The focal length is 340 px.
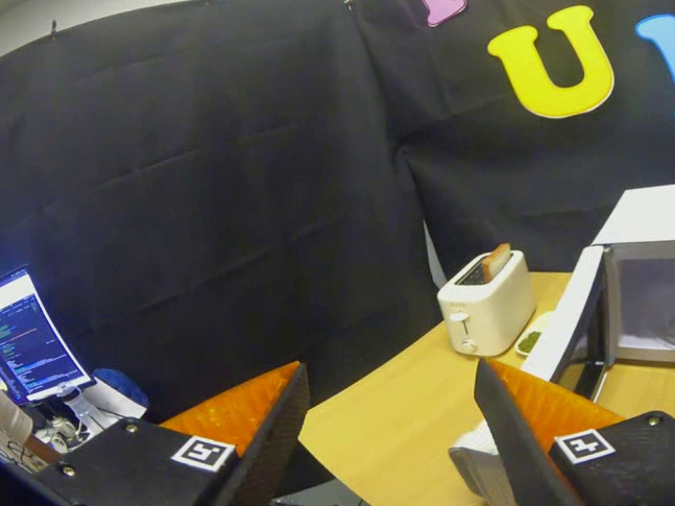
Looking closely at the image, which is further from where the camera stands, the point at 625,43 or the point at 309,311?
the point at 309,311

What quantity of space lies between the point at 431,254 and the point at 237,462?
120.8cm

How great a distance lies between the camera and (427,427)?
1.590 ft

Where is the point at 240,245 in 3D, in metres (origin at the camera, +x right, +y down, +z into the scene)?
(-0.267, -0.020, 0.909)

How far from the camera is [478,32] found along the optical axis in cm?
71.4

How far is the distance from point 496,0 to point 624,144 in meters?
0.58

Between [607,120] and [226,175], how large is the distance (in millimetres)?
994

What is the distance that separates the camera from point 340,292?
3.370 feet

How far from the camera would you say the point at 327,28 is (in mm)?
973

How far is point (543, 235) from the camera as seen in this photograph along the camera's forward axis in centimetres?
84.0

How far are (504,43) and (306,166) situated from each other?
0.70 meters

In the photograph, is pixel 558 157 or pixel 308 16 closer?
pixel 558 157

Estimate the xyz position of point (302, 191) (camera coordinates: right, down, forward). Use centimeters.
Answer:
(-10.6, -20.2, 97.4)

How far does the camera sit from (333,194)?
1.01m

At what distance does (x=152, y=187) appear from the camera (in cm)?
80.7

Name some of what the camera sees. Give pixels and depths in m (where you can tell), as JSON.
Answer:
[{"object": "toaster", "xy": [486, 304], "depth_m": 0.537}, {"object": "monitor", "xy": [18, 335]}, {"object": "bench", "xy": [391, 429], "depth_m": 0.515}]

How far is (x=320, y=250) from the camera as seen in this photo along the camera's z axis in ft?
3.28
